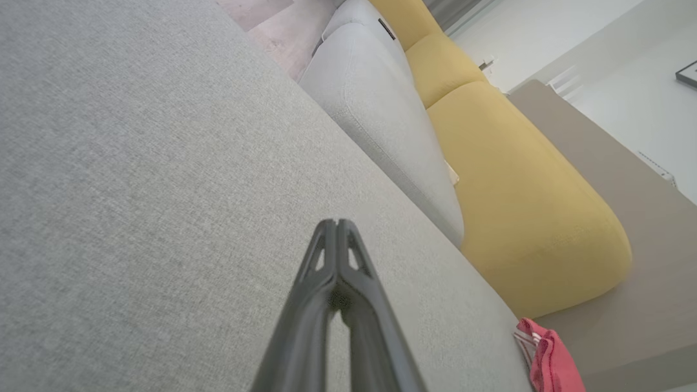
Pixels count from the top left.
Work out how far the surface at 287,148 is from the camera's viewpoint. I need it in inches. Depth: 11.6in.
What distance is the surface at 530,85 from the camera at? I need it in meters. 1.794m or so.
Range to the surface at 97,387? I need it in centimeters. 11.6cm, roughly.
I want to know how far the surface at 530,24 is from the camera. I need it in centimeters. The surface at 530,24 sits about 223.2cm away.
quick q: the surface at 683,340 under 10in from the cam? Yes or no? No
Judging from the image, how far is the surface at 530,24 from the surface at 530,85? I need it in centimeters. Close to 77.7cm.
